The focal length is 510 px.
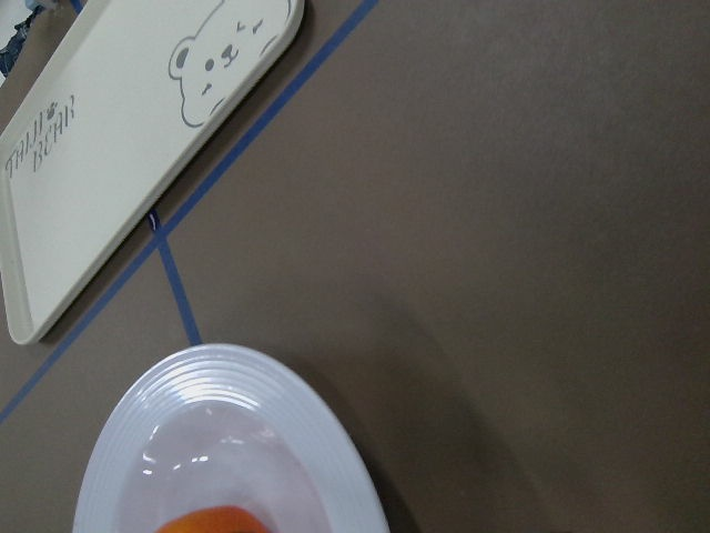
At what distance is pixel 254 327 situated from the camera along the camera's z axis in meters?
0.302

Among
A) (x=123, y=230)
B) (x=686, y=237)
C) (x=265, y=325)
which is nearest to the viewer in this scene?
(x=686, y=237)

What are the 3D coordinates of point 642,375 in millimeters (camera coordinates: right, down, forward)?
(105, 41, 187)

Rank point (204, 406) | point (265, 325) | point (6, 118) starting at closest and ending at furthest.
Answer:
point (204, 406) → point (265, 325) → point (6, 118)

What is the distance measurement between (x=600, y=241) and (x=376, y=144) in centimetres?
12.6

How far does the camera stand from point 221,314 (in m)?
0.320

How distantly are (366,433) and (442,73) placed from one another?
0.184m

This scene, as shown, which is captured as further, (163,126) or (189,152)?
(163,126)

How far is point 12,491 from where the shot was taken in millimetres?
425

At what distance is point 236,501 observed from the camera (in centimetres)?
26.4

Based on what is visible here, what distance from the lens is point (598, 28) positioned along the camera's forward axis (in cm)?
22.1

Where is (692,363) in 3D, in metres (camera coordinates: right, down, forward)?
(0.118, 0.035, 0.180)

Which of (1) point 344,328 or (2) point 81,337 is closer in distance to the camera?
(1) point 344,328

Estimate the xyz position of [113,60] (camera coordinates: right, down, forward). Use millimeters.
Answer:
(-220, -185, 463)

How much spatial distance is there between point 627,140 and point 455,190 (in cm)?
7.5

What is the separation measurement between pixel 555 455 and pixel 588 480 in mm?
14

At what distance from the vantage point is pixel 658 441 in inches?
7.12

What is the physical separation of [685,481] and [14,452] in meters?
0.488

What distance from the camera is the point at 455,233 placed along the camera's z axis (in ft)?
0.791

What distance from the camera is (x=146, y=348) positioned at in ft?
1.172

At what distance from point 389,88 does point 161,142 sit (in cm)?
20.0

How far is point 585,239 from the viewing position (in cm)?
20.8

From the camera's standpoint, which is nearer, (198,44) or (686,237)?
(686,237)
